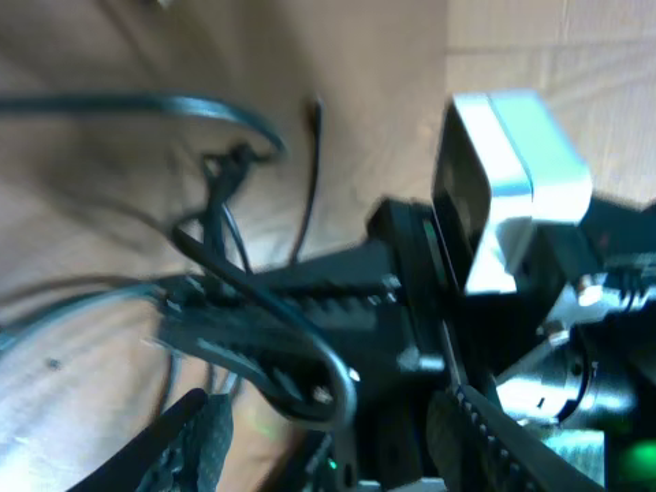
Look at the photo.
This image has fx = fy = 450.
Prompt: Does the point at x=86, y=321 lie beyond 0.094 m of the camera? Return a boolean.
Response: true

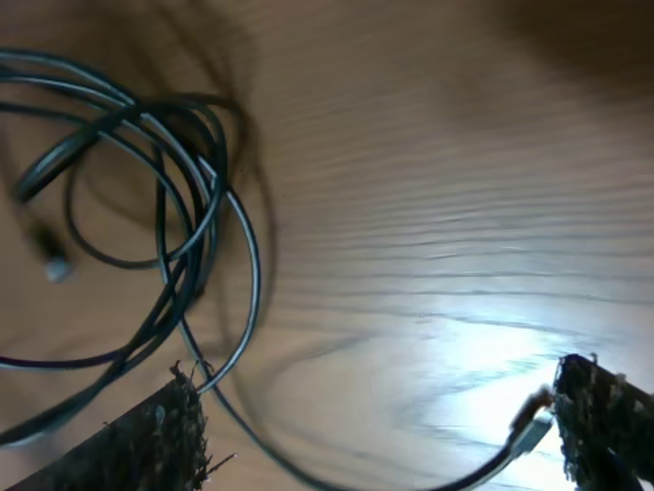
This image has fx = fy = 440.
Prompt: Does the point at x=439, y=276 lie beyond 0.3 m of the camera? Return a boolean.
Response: false

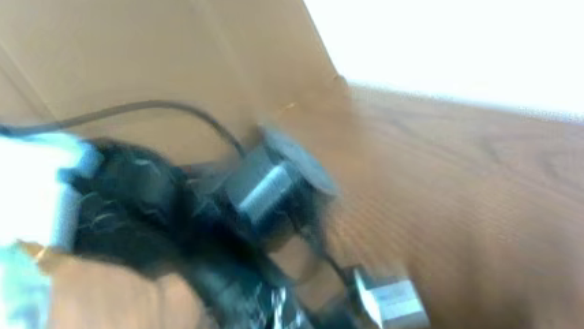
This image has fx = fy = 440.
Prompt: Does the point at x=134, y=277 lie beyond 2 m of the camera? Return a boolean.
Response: false

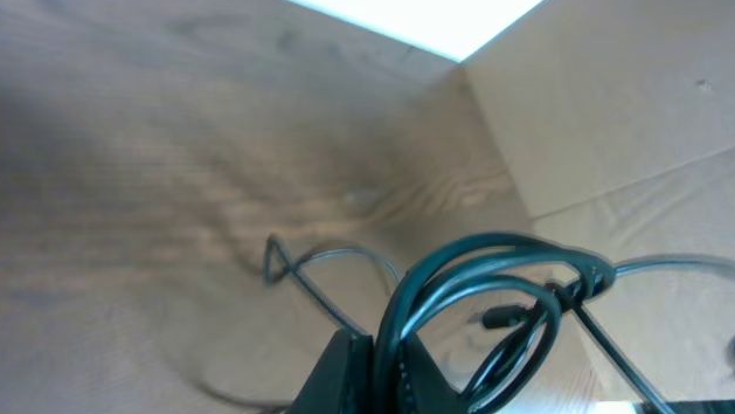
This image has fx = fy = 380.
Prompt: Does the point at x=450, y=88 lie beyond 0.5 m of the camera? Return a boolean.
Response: true

